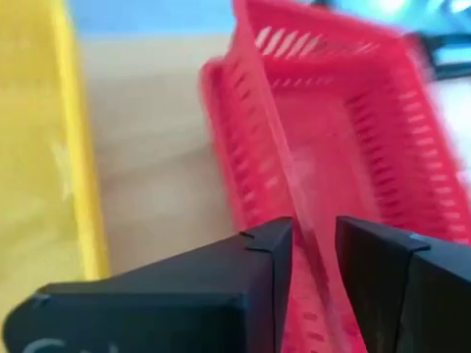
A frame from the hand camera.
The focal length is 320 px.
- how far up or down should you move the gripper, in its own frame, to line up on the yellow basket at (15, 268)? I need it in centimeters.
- 3.2 centimeters down
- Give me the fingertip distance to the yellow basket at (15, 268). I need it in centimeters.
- 13.8 centimeters
